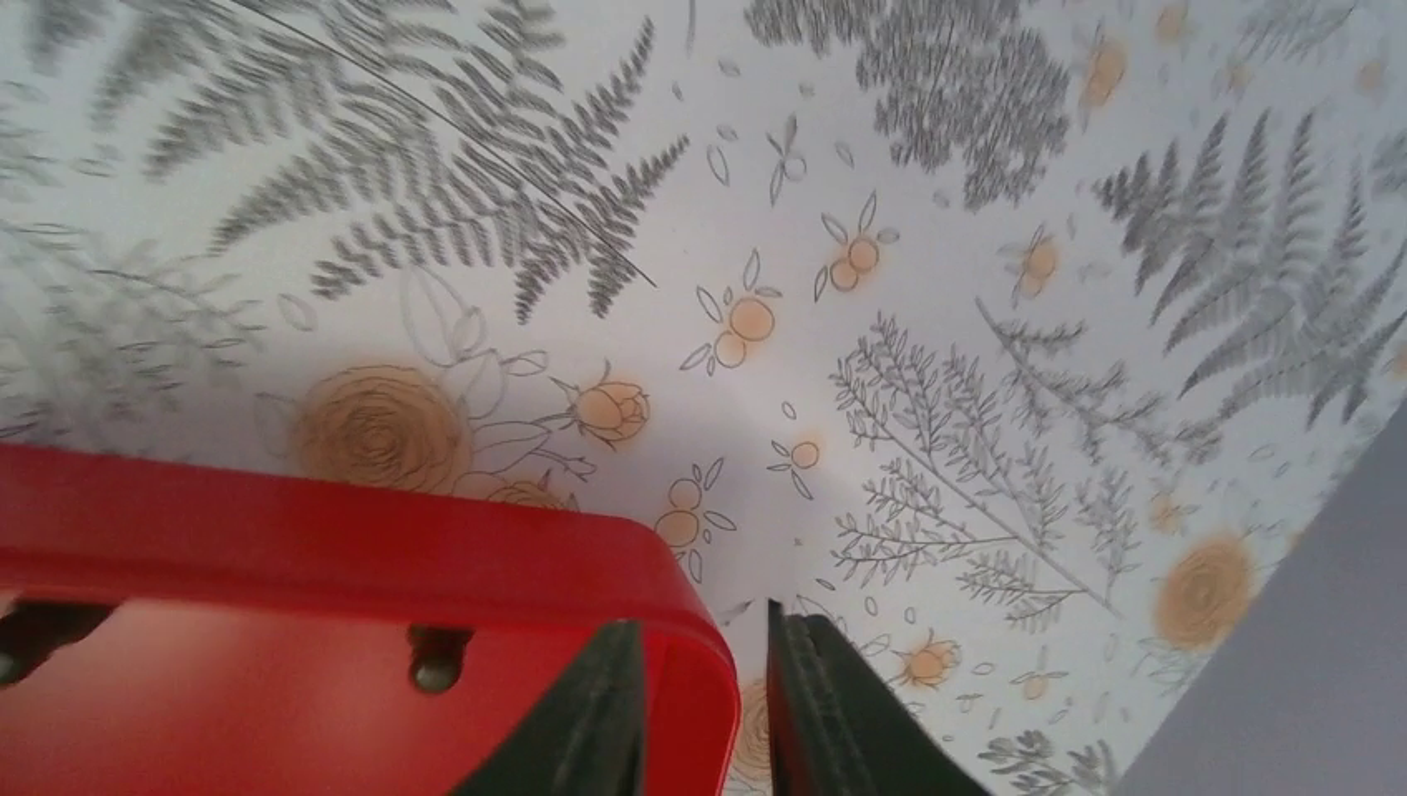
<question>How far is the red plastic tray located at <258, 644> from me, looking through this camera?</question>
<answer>17.1cm</answer>
